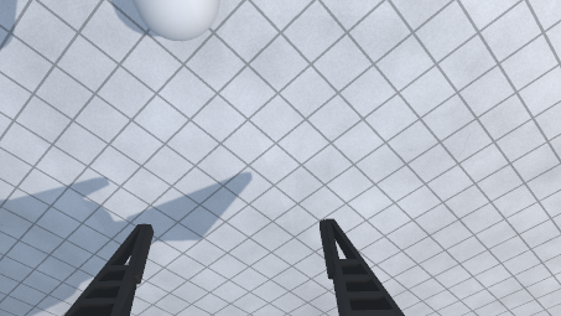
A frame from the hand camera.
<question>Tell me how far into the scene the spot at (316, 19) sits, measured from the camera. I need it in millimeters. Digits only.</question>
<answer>142</answer>
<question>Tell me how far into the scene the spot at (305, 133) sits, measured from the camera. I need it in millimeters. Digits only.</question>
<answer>172</answer>
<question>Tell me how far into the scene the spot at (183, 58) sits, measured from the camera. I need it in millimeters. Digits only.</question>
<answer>147</answer>
